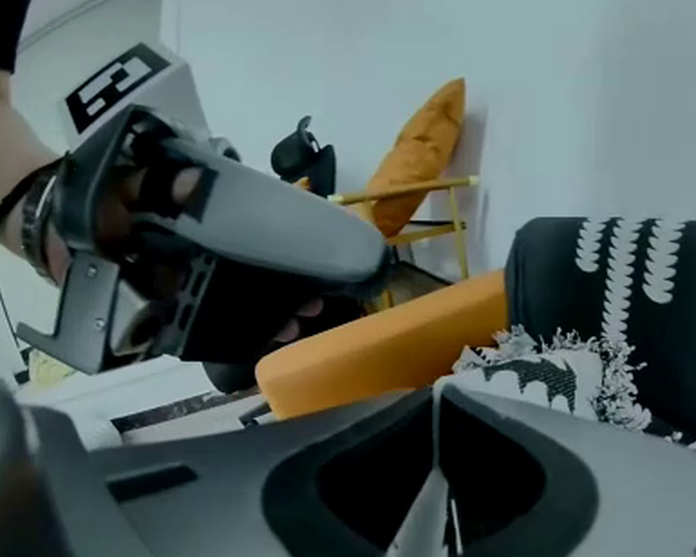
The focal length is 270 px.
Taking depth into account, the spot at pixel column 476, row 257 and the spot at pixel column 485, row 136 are 39.5 centimetres apart.
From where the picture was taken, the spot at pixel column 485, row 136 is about 59.7 centimetres away.
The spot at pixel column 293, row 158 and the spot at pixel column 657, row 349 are 120.0 centimetres apart.
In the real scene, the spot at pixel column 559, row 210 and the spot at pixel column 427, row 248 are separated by 67.6 centimetres, point to point.
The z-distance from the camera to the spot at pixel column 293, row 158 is 105.1 centimetres.
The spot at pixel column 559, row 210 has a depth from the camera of 43.3 centimetres.
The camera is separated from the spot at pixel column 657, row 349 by 21.8 centimetres.
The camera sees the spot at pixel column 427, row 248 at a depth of 110.1 centimetres.
